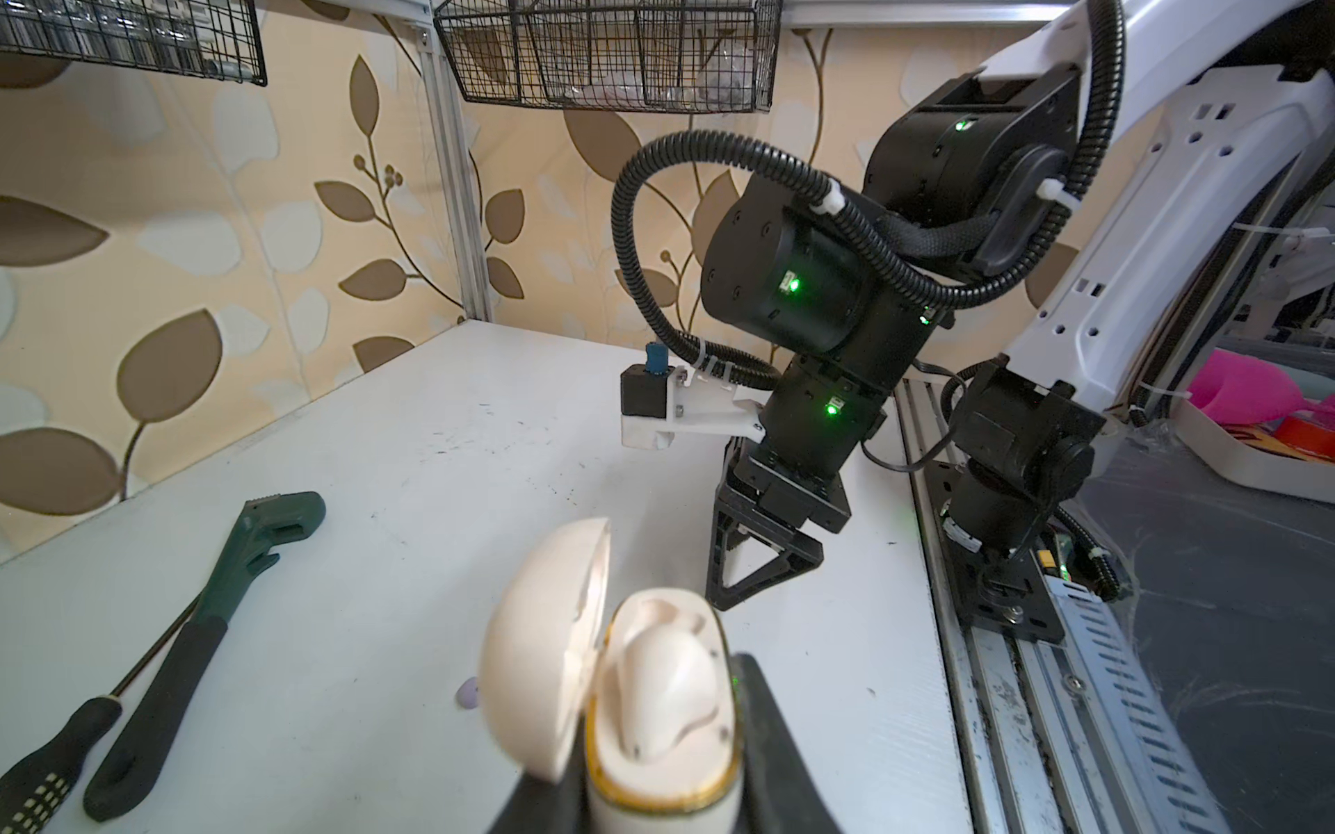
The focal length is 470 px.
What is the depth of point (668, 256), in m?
0.730
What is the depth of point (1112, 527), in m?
0.438
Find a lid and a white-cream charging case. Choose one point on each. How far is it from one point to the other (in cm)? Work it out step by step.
Lid: pixel (539, 655), depth ≈ 6.8 cm
White-cream charging case: pixel (646, 684), depth ≈ 6.3 cm
Gap across the image ≈ 1.6 cm
Depth gap = 6.8 − 6.3 = 0.5 cm
Straight-line distance = √(gap across the image² + depth gap²) = √(1.6² + 0.5²) = 1.7 cm
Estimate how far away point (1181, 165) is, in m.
0.266
